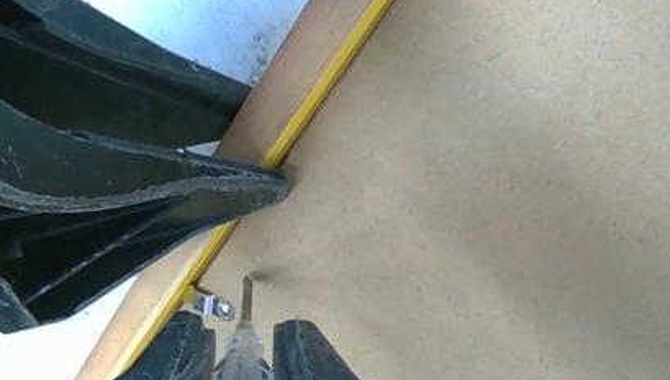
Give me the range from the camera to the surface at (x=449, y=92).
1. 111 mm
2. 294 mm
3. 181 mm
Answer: 3.
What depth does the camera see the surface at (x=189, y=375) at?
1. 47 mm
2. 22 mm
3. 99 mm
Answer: 3.
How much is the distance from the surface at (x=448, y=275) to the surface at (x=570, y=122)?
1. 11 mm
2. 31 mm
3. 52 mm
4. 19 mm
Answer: 3.
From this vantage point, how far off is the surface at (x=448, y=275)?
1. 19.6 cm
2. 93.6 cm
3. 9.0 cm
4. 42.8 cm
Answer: 1.
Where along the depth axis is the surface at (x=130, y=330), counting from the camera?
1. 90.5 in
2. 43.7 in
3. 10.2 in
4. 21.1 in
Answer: 3.
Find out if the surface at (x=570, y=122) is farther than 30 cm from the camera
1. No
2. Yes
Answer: 1.
